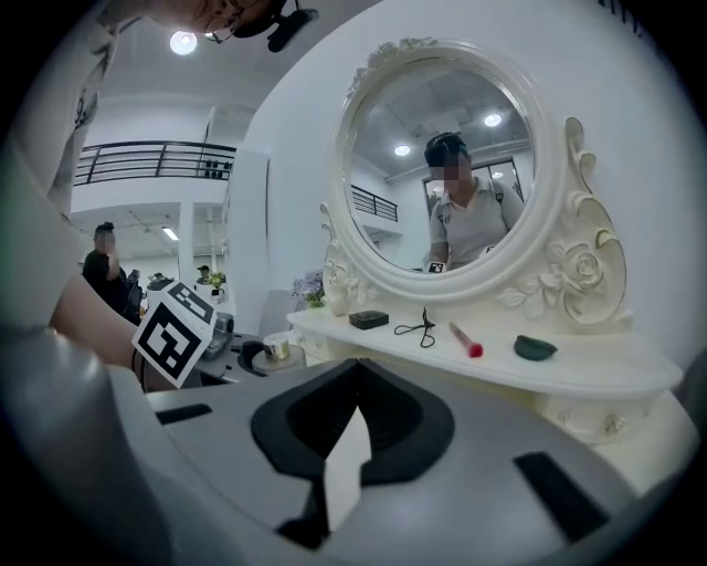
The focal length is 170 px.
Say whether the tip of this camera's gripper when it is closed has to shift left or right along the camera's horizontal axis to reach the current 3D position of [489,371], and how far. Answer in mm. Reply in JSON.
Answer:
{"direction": "right", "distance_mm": 151}

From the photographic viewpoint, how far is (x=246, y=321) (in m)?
0.958

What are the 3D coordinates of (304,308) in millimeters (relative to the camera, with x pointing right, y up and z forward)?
(-220, -124, 682)

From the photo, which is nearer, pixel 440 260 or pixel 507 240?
pixel 507 240

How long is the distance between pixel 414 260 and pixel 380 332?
0.546 ft

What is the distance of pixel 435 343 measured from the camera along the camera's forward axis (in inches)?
8.67

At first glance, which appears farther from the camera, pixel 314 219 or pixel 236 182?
pixel 236 182

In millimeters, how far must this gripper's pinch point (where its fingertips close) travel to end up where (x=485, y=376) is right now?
157

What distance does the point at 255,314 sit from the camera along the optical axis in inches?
39.38

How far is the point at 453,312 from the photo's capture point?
0.262m

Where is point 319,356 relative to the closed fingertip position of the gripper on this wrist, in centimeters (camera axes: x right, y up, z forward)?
(-7.9, -12.9, 26.3)

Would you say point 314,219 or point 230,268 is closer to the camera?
point 314,219

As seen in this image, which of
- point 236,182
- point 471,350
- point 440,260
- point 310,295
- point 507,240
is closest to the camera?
point 471,350

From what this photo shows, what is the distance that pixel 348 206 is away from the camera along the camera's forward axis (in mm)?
445

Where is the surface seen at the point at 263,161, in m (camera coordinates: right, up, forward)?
(-0.705, 0.895, 1.019)

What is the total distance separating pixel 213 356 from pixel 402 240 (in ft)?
1.240

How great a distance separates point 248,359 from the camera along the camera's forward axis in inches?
7.37

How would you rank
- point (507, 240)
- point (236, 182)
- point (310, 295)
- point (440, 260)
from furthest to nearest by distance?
point (236, 182)
point (310, 295)
point (440, 260)
point (507, 240)

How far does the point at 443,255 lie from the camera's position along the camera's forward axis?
11.88 inches

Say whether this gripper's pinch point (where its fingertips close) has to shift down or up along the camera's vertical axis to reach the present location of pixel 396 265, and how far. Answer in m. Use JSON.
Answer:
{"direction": "up", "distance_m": 0.083}

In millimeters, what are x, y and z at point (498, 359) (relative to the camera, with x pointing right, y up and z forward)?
(167, -94, 149)

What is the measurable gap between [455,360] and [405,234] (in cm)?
27.0

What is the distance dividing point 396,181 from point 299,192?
507 mm

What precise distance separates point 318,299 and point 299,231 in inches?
13.65

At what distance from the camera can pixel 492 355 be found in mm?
160

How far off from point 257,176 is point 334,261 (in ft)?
3.572

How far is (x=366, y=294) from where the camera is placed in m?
0.406
